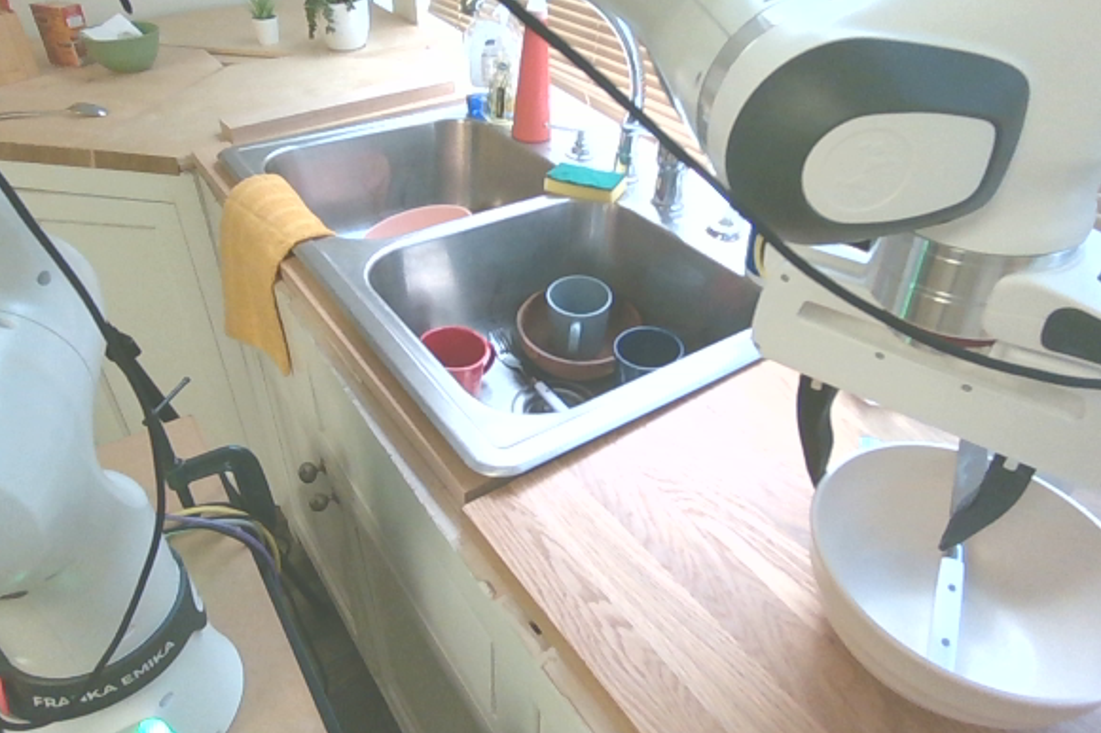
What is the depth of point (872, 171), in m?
0.277
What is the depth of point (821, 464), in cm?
48.3
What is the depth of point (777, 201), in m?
0.290
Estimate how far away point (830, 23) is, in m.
0.273
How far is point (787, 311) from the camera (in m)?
0.433
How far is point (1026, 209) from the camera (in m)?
0.305
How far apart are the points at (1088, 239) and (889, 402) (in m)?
0.127
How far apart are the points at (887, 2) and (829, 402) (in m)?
0.249
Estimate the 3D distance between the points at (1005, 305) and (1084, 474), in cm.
10.5
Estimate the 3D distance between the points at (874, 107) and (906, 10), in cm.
4.1
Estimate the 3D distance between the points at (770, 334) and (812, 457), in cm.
9.5
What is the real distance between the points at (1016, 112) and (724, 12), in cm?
12.5
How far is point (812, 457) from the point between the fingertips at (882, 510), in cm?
5.5
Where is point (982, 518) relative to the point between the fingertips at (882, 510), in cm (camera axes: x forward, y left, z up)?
-6.1, -2.6, 1.0
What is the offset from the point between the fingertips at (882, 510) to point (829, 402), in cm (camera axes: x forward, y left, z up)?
-2.7, 4.5, 7.2
